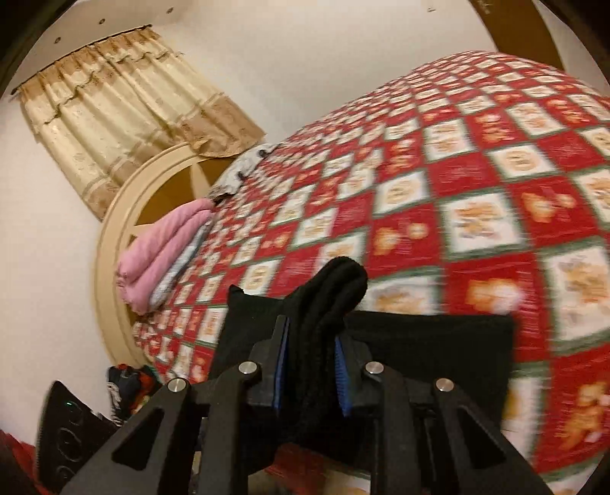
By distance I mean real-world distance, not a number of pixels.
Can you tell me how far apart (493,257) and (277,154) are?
1.284m

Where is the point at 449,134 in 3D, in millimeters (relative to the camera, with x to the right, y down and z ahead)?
(255, -228, 317)

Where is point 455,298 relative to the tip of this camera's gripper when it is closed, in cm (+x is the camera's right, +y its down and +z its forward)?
(12.6, -0.5, 4.2)

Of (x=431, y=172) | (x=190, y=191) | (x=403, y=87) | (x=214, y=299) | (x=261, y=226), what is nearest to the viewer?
(x=431, y=172)

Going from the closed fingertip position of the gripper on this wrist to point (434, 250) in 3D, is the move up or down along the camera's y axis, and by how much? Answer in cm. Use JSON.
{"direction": "up", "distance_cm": 4.8}

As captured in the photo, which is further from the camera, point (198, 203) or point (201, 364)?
point (198, 203)

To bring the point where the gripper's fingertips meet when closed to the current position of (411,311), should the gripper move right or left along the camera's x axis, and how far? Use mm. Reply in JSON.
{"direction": "right", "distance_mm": 93}

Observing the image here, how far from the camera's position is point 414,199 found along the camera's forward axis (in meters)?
0.279

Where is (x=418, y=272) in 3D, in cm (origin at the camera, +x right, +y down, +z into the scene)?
(10.9, 1.0, 21.2)

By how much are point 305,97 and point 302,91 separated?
2.90 inches

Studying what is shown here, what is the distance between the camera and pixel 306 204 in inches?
19.86

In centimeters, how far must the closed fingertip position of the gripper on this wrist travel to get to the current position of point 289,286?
22.0

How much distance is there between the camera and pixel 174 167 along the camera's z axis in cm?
125.4

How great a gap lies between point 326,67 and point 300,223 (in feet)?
6.720

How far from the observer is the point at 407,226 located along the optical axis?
259 millimetres

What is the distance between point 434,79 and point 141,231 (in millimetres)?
1583

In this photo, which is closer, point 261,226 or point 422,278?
point 422,278

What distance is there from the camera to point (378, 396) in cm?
6.7

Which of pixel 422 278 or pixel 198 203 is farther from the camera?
pixel 198 203

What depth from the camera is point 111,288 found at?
0.886 m

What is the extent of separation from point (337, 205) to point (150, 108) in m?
1.676

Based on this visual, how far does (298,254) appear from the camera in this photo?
391 millimetres

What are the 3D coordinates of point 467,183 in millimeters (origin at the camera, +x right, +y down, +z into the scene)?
(201, -99, 232)

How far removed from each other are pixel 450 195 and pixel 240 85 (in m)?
2.534

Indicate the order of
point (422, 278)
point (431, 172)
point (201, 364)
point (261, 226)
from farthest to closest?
point (261, 226), point (201, 364), point (431, 172), point (422, 278)

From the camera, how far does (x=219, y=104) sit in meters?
1.532

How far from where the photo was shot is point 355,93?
5.645ft
